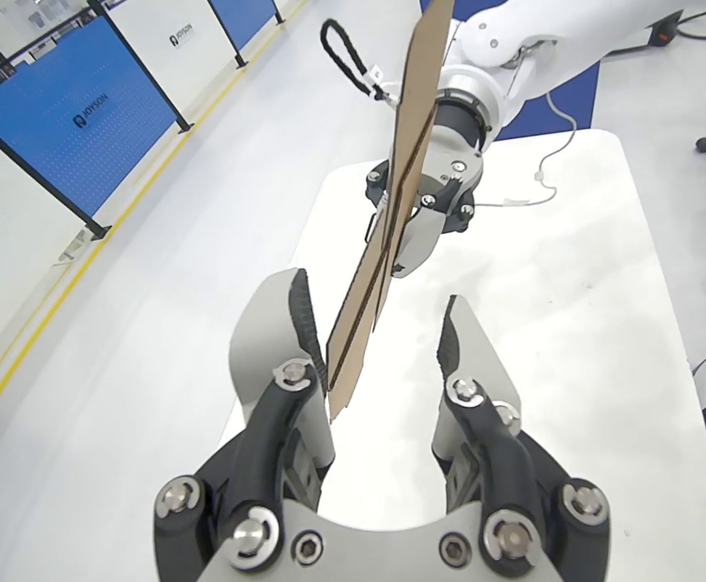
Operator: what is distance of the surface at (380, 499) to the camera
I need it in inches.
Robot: about 15.1 inches
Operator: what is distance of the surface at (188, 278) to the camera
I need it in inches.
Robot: about 78.0 inches
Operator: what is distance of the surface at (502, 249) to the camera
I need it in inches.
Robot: about 20.9 inches
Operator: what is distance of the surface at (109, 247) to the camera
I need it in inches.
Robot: about 98.7 inches
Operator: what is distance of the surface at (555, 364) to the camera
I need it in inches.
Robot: about 15.8 inches
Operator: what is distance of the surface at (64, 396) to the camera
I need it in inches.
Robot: about 67.8 inches
